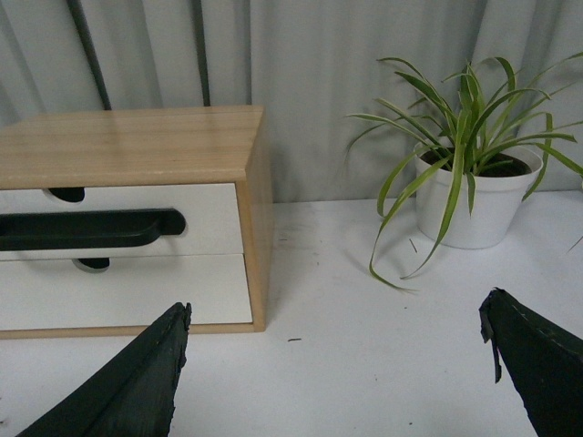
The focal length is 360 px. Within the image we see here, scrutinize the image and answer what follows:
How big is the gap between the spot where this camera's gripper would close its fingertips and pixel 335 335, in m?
0.354

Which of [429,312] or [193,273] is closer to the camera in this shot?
[193,273]

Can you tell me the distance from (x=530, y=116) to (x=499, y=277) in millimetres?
252

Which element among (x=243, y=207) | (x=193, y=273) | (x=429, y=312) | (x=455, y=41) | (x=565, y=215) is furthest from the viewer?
(x=565, y=215)

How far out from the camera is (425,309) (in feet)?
1.525

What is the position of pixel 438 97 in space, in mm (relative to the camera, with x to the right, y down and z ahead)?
(241, -206, 593)

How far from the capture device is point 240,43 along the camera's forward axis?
21.15 inches

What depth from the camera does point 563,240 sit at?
589mm

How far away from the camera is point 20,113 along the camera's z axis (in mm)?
590

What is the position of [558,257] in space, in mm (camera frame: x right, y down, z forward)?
(410, 53, 552)

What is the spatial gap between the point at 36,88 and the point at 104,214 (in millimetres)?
377

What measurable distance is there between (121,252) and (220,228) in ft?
0.354

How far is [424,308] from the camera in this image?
0.468m

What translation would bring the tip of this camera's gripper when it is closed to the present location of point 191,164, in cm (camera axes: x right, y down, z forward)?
(-10.2, -7.7, 23.8)

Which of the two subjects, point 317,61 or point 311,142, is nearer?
point 317,61

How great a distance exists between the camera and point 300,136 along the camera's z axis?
63.7cm

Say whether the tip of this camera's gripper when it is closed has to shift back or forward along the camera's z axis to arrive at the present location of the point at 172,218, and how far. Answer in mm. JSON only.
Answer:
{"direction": "forward", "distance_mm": 244}

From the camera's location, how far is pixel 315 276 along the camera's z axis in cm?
53.0

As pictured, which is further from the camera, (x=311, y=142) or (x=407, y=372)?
(x=311, y=142)

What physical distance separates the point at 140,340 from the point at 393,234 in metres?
0.574

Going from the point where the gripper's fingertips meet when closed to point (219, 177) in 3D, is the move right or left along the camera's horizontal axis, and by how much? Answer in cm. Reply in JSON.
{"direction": "left", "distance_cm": 7.3}

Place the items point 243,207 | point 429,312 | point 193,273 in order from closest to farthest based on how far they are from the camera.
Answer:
point 243,207, point 193,273, point 429,312

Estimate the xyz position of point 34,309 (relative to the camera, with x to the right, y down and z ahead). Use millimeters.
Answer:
(-296, 99, 412)

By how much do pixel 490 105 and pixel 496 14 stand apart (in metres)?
0.147

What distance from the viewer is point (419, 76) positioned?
1.935 feet

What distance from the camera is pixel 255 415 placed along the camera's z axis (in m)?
0.350

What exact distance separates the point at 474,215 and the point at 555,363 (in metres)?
0.501
